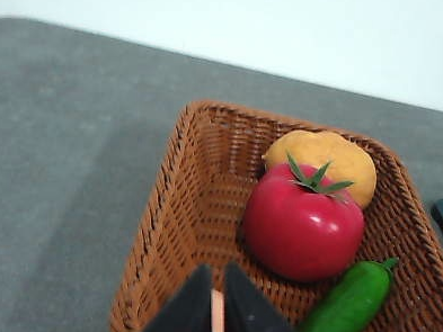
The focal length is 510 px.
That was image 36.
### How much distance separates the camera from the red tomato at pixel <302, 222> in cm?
approx. 32.8 cm

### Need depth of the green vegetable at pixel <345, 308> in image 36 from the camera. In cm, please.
approx. 31.2 cm

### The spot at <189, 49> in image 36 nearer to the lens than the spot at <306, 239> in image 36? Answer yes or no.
no

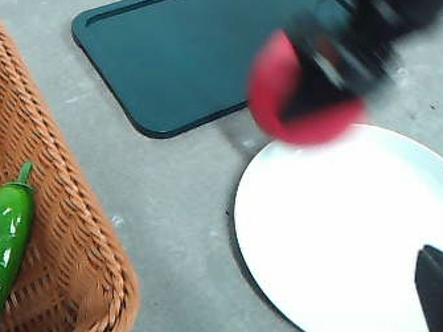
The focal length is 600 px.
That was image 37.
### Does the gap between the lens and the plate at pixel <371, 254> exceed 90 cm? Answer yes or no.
no

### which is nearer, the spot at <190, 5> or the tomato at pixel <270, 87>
the tomato at pixel <270, 87>

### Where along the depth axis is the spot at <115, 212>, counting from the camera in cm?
approx. 43.3 cm

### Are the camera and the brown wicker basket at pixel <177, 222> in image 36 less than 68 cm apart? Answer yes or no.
yes

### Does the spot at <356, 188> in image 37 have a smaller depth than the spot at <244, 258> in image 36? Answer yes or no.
no

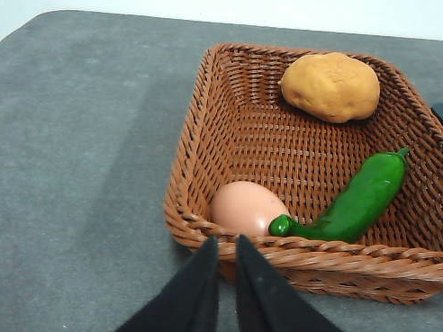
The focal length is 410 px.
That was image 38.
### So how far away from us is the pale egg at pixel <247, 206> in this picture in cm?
approx. 24.2 cm

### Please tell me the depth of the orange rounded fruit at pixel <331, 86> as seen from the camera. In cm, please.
approx. 37.0 cm

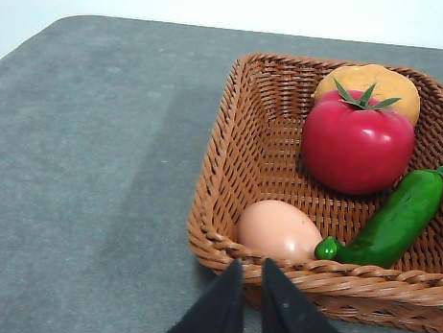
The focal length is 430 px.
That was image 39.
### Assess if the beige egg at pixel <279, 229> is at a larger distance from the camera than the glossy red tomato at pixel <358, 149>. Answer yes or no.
no

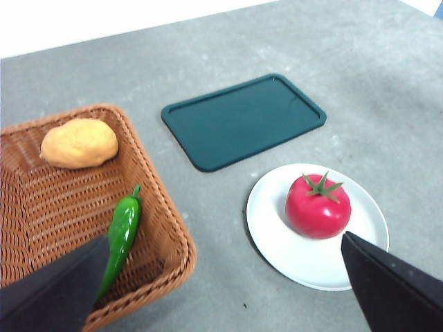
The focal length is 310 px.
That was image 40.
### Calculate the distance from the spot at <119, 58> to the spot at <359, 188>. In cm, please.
approx. 52.5 cm

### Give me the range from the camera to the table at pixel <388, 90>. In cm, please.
approx. 65.7 cm

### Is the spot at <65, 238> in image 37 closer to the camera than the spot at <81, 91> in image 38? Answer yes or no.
yes

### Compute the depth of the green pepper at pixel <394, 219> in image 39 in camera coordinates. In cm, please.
approx. 26.8 cm

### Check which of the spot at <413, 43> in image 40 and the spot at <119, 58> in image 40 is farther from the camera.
the spot at <413, 43> in image 40

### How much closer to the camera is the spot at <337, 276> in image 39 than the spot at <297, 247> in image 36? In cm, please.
13.5 cm

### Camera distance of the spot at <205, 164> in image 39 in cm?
approx. 26.5 cm

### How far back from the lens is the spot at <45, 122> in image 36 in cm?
approx. 48.5 cm

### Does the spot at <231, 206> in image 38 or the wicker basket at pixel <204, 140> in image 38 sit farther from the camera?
the wicker basket at pixel <204, 140> in image 38

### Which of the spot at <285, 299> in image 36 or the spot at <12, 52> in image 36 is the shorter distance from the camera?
the spot at <285, 299> in image 36

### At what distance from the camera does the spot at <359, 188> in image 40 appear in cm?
approx. 45.8 cm

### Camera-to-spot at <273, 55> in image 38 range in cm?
approx. 42.7 cm

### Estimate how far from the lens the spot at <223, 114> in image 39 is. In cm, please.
approx. 32.3 cm

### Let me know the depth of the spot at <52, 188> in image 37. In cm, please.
approx. 38.1 cm

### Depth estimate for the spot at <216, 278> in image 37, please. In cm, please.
approx. 41.2 cm

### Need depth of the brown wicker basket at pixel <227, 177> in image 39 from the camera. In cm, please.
approx. 27.2 cm

